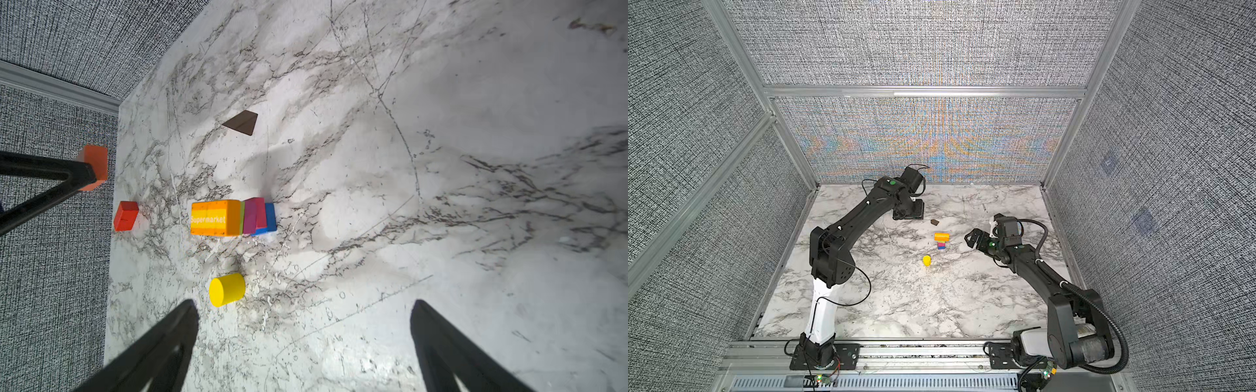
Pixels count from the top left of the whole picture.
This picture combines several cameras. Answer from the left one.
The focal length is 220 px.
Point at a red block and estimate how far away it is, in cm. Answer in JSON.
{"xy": [126, 215], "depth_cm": 48.6}
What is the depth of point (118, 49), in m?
0.52
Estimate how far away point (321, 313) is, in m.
0.20
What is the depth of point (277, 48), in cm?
26.8
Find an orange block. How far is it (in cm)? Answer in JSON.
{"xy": [214, 218], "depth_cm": 18.6}
